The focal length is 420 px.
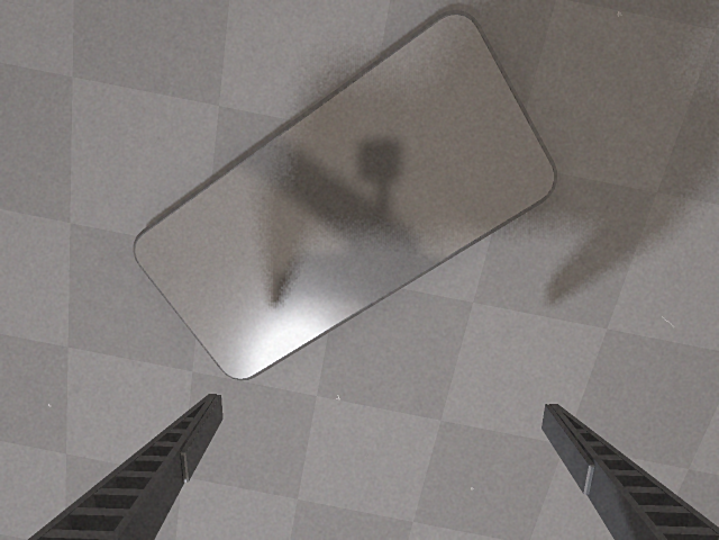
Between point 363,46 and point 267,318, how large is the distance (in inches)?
4.41

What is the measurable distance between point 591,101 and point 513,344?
100mm

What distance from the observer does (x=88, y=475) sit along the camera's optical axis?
208 millimetres

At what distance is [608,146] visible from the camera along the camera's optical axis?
0.159 m

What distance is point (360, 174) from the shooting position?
6.22 inches

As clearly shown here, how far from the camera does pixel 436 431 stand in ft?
0.632

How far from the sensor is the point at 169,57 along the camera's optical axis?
0.521 ft

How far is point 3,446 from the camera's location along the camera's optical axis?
0.206 m

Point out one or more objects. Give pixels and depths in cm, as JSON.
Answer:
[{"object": "phone", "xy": [351, 200], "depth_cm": 16.1}]

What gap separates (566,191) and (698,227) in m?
0.054

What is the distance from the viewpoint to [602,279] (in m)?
0.172

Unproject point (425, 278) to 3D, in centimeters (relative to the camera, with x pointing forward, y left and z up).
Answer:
(17.5, -2.8, -0.4)

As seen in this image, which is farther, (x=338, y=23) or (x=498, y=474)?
(x=498, y=474)

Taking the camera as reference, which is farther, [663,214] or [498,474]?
[498,474]

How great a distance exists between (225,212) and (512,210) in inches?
4.38

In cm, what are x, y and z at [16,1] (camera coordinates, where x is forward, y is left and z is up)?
(15.7, 12.9, 10.0)

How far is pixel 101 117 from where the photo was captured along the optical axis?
0.542ft

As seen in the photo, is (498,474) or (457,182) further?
(498,474)
